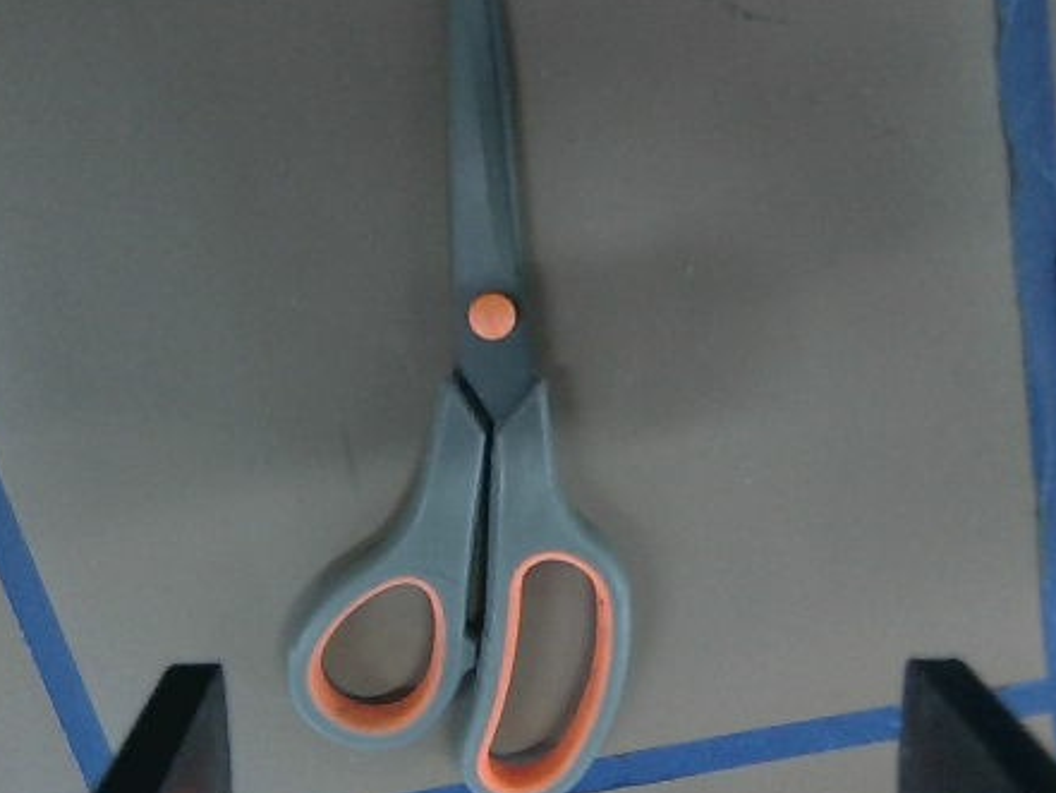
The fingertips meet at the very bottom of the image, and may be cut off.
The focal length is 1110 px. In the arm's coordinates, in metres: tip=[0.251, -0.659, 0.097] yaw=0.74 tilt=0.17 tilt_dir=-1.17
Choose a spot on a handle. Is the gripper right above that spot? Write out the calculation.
Handle: pixel (537, 530)
Where the gripper would land: (549, 516)
Offset right in the image ≈ -0.003 m
Offset up in the image ≈ -0.004 m
Image right, in the arm's axes = (cos(yaw), sin(yaw)) = (cos(0.74), sin(0.74)) = (0.738, 0.674)
Image up, in the arm's axes = (-sin(yaw), cos(yaw)) = (-0.674, 0.738)
Move = offset right * image right + offset up * image up = -0.003 * (0.738, 0.674) + (-0.004) * (-0.674, 0.738) = (0.000, -0.005) m
Target = tip + move = (0.251, -0.659) + (0.000, -0.005) = (0.251, -0.664) m
Length of the move = sqrt(0.000^2 + (-0.005)^2) = 0.005 m
Lined up (within 0.02 m)? 0.005 < 0.02, so yes
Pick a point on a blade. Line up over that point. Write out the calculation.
Blade: pixel (482, 123)
Where the gripper would land: (549, 516)
Offset right in the image ≈ -0.015 m
Offset up in the image ≈ 0.086 m
Image right, in the arm's axes = (cos(yaw), sin(yaw)) = (cos(0.74), sin(0.74)) = (0.738, 0.674)
Image up, in the arm's axes = (-sin(yaw), cos(yaw)) = (-0.674, 0.738)
Move = offset right * image right + offset up * image up = -0.015 * (0.738, 0.674) + 0.086 * (-0.674, 0.738) = (-0.069, 0.053) m
Target = tip + move = (0.251, -0.659) + (-0.069, 0.053) = (0.182, -0.606) m
Length of the move = sqrt((-0.069)^2 + 0.053^2) = 0.087 m
Lined up before the move (within 0.02 m)? 0.087 >= 0.02, so no
